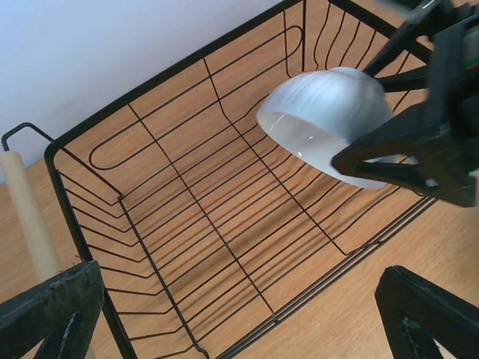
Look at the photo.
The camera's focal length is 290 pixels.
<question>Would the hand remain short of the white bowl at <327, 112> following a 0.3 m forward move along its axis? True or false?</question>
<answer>False</answer>
